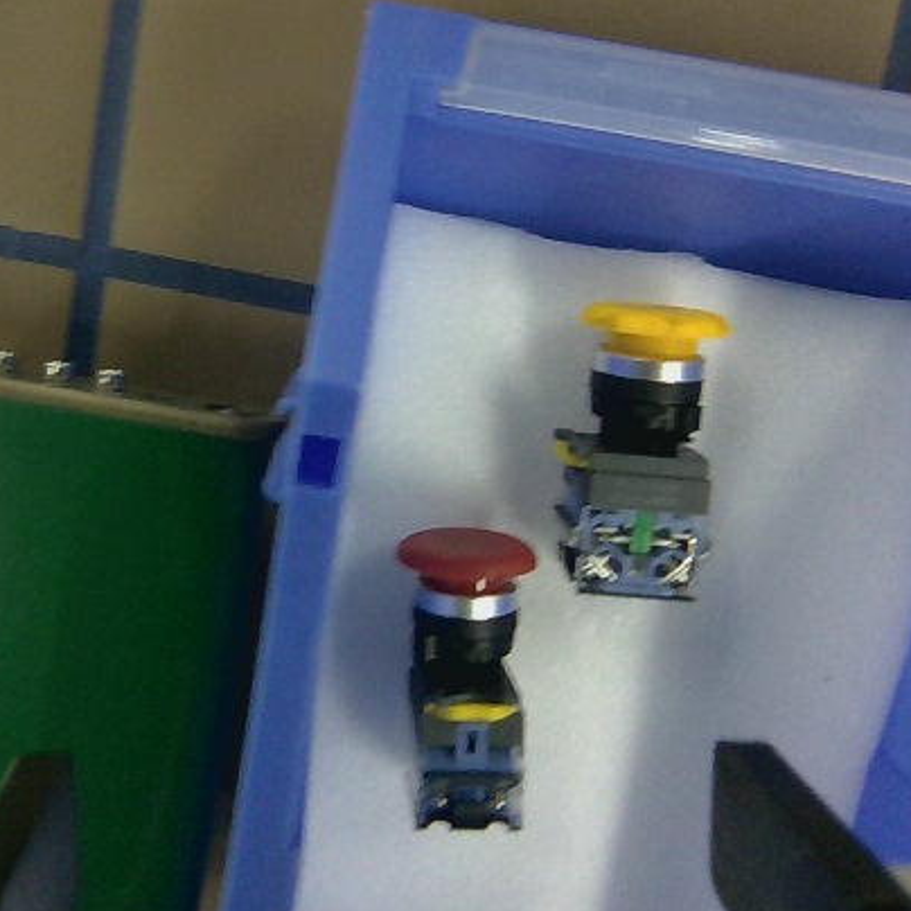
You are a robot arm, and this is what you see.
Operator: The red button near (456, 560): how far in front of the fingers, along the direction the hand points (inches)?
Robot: 4.7 inches from the fingertips.
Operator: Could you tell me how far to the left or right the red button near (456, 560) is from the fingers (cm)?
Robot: 2.7 centimetres right to line up with the red button near (456, 560).
